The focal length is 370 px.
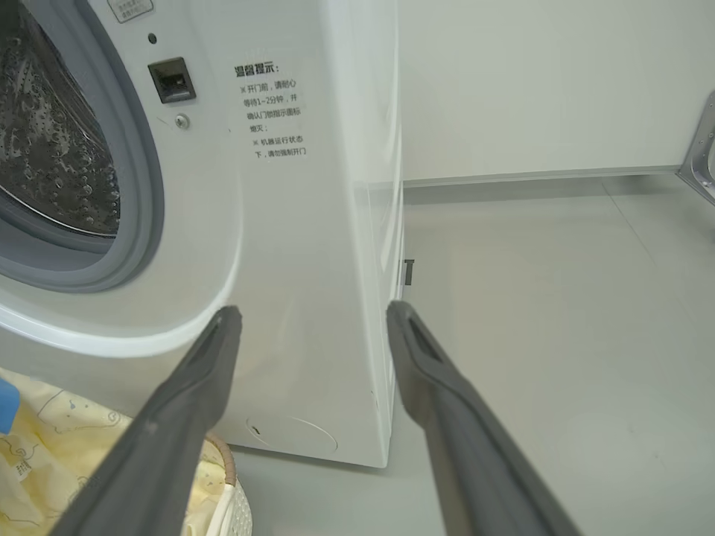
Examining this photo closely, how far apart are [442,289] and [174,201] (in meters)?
0.554

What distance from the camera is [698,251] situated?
0.713 m

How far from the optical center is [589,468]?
453mm

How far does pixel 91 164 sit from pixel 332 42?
20.84 inches

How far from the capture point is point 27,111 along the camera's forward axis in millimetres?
440

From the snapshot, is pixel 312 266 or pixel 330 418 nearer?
pixel 312 266

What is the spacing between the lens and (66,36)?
0.569 ft

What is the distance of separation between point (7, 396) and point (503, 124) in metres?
0.881

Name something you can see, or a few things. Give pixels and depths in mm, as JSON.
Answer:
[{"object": "pale wall", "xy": [546, 82], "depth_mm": 741}]

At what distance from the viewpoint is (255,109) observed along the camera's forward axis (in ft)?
0.584

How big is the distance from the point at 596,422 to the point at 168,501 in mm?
570

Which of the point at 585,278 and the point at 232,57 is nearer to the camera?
the point at 232,57

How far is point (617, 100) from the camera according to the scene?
0.751m

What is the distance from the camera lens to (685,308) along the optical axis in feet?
2.036

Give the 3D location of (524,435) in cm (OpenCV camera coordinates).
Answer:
(20.9, 21.2, 48.9)

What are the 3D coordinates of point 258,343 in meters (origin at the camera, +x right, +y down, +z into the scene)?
(-0.085, 0.064, 0.308)

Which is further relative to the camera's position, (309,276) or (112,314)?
(112,314)

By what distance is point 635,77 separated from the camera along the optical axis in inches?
28.48
